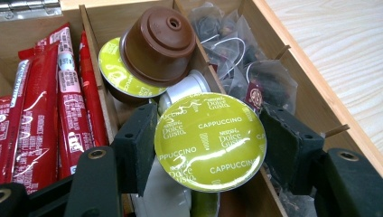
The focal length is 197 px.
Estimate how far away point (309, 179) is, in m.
0.07
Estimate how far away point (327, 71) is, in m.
0.26
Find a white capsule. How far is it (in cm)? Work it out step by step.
Pixel: (188, 85)
Opposite edges: (159, 100), (205, 78)
Span in pixels = √((205 - 159)² + (100 - 78)²) = 51 px
Actual span ≈ 3.7 cm
Depth = focal length × actual span / span in pixels = 197 × 3.7 / 51 = 14.3 cm
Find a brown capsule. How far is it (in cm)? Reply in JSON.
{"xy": [158, 44], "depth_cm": 11.7}
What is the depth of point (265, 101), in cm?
15.3
